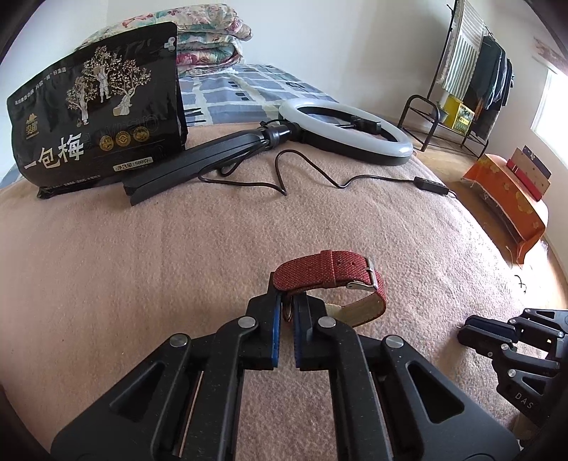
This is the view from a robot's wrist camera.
Is the spot at (x=435, y=90) nearer to the point the photo was taken from than the spot at (x=215, y=286)? Answer yes or no.
Answer: no
Distance, the spot at (x=302, y=409) to the spot at (x=233, y=130) (centimetres)?
Answer: 31 cm
In this picture, how far from the camera is the spot at (x=196, y=326) (centimetres)?
Answer: 11 cm
Estimate depth: the spot at (x=384, y=147). I need it in centimetres.
Answer: 27 cm
does the camera sit more than 8 cm from the spot at (x=331, y=306)
Answer yes or no.
Answer: yes
What is the distance between the spot at (x=331, y=306) and the spot at (x=384, y=147), measured point to point (centimetres)?
Answer: 24 cm
Is the spot at (x=302, y=409) more in the foreground than the spot at (x=233, y=130)? Answer yes or no.
Answer: yes
Straight-line distance, the spot at (x=215, y=286) to the spot at (x=196, y=326) (centimetres)?
Answer: 3 cm
